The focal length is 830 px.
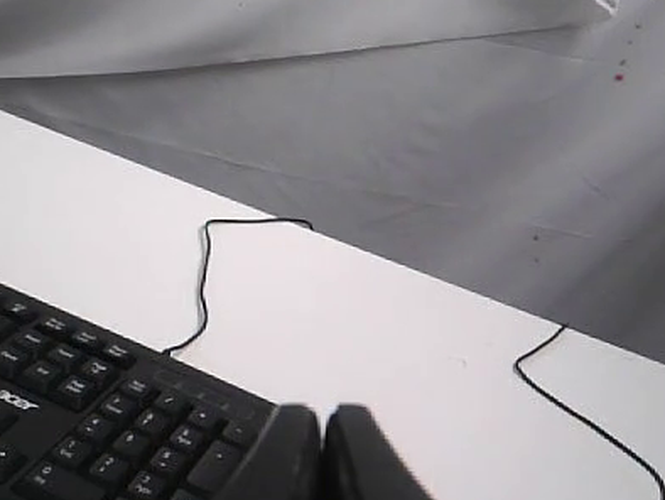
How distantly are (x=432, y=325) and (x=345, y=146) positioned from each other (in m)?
0.704

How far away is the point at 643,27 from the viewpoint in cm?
116.0

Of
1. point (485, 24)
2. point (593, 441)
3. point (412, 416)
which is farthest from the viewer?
point (485, 24)

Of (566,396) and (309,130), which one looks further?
(309,130)

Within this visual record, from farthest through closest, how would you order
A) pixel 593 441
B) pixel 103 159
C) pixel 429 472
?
pixel 103 159 > pixel 593 441 > pixel 429 472

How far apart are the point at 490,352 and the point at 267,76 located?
2.551 feet

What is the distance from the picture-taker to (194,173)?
1.364m

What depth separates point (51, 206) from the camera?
621 mm

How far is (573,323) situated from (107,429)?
1050 mm

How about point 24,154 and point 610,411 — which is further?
point 24,154

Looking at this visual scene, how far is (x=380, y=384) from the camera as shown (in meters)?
0.533

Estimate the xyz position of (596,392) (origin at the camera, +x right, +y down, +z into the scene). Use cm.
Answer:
(19.0, 10.3, 60.5)

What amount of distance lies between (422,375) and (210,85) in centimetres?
85.7

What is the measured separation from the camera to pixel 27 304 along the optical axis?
45.8 cm

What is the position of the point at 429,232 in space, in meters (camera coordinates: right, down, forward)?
(0.153, -0.028, 1.315)

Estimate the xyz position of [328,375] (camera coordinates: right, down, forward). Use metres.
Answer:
(-0.003, 0.080, 0.523)

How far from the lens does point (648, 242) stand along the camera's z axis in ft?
4.097

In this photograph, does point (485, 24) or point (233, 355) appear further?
point (485, 24)

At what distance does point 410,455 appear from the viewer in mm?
473

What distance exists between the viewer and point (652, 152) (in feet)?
3.961

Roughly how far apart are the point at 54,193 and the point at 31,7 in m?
0.769

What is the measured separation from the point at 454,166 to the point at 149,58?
502 mm

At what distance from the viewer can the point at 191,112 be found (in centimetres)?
132.5
